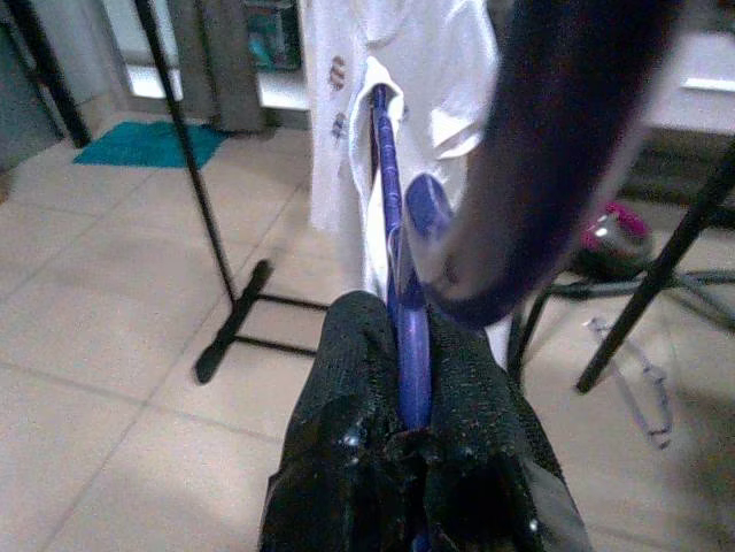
The camera sees the spot at (687, 365) at a depth of one hundred three centimetres.
The camera is separated from the spot at (94, 416) by ninety-four centimetres.
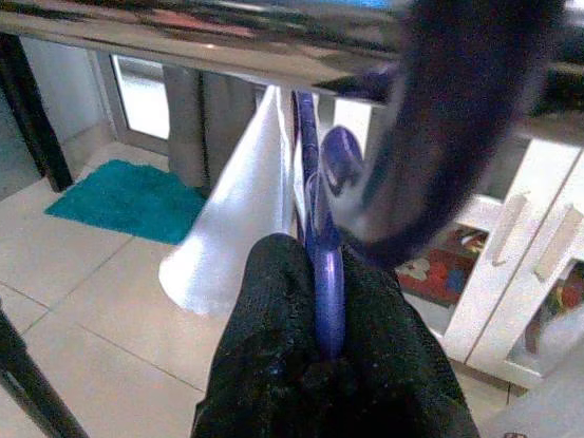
The camera sees the spot at (420, 92) at a depth of seven centimetres.
The camera is separated from the spot at (498, 24) by six centimetres.
